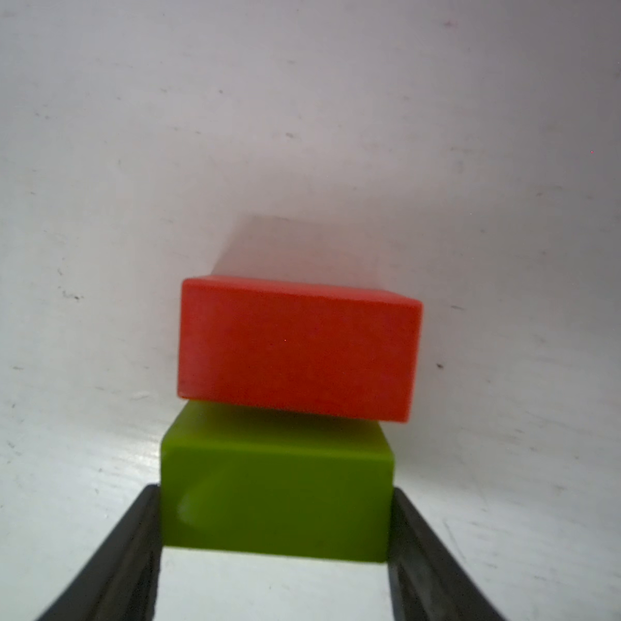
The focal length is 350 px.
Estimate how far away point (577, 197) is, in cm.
10.5
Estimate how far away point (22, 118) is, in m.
0.109
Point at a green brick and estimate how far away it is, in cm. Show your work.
Position in the image: (273, 482)
Edges: (161, 471), (392, 490)
Span in the image = √((392 - 161)² + (490 - 471)²) = 232 px
Actual span ≈ 5.8 cm
Depth = focal length · actual span / span in the image = 350 · 5.8 / 232 = 8.8 cm
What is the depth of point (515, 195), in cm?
10.6
